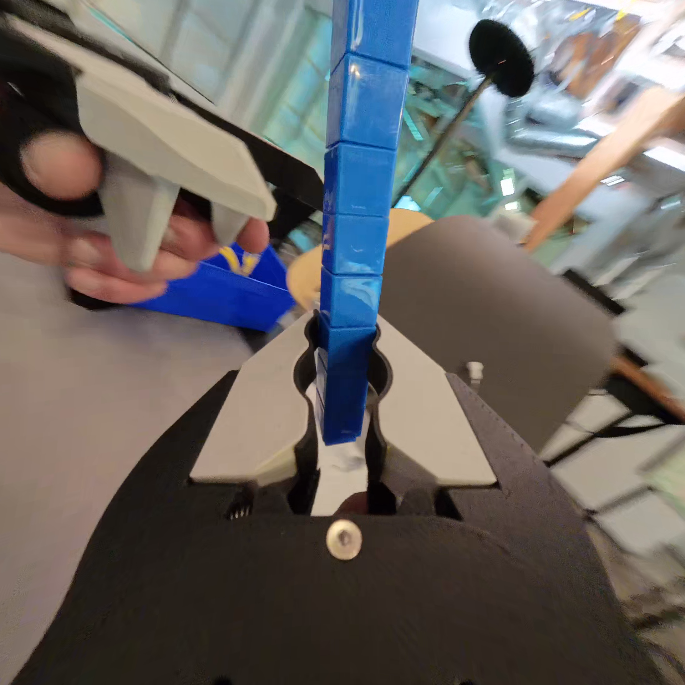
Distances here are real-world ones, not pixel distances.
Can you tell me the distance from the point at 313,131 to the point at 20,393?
6039 millimetres

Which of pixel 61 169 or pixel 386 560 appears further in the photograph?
pixel 61 169

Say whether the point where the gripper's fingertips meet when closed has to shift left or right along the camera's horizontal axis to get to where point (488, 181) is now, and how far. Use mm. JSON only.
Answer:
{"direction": "right", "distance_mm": 2335}

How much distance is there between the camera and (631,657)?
4.1 cm

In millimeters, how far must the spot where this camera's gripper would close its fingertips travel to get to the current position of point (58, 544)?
242

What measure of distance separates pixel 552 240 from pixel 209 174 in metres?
4.658

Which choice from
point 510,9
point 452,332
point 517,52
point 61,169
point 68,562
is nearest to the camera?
point 61,169

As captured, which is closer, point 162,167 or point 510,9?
point 162,167

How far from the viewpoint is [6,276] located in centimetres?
30.8

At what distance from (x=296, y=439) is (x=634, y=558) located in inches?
211.83

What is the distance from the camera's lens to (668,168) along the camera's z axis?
2.030 metres

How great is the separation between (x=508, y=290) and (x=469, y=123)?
183.23 inches

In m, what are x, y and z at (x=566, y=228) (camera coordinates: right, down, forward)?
(2.762, -1.409, 3.552)

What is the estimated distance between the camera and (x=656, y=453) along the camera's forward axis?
3.063m

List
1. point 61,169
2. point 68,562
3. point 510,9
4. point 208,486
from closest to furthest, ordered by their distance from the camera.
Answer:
1. point 208,486
2. point 61,169
3. point 68,562
4. point 510,9

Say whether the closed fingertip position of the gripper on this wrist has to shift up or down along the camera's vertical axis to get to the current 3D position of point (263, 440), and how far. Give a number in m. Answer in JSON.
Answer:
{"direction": "down", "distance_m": 0.039}

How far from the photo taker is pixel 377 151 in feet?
0.291

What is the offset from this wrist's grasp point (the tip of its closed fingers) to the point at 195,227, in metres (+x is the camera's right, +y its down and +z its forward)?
(-0.070, -0.040, -0.016)

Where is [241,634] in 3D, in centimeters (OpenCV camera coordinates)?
(-1.4, 4.0, 4.0)

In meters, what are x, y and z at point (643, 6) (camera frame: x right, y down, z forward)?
(1.819, -2.029, 1.737)

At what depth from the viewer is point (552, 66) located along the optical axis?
2944 millimetres

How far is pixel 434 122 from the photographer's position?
4914 millimetres

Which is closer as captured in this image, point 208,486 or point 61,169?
point 208,486

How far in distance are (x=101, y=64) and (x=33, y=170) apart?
40 millimetres

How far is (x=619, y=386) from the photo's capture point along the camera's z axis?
117.4 cm

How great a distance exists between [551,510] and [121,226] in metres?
0.150

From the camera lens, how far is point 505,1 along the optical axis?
7.286 feet
